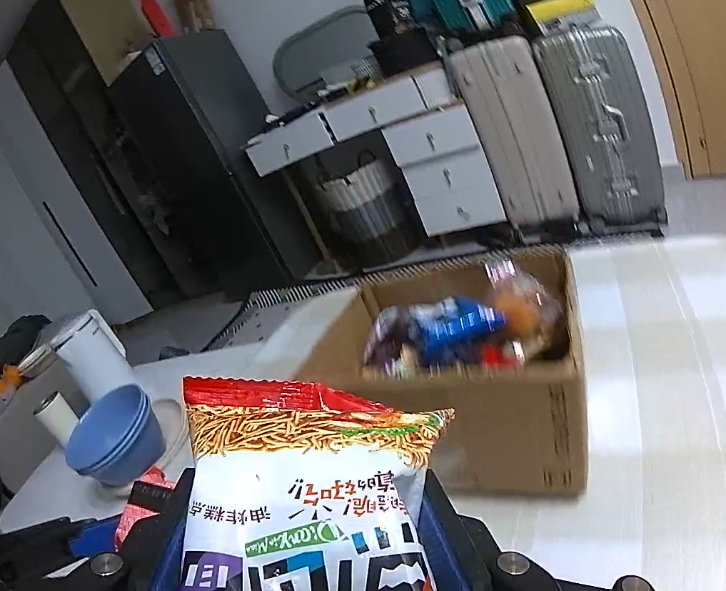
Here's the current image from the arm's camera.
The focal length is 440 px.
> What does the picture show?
A gripper holds a snack bag over a table with an open cardboard box of packages, with blue bowls to the left and a white desk, suitcases and a dark fridge in the background.
> How far from the camera would you say the white jug @ (96,349) is?
3.0 feet from the camera.
> How far does the camera sit from the spot at pixel (397,146)?
5.5 feet from the camera.
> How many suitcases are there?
There are two suitcases standing against the wall.
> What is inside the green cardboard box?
The cardboard box is brown, not green, and it holds some colourful packages.
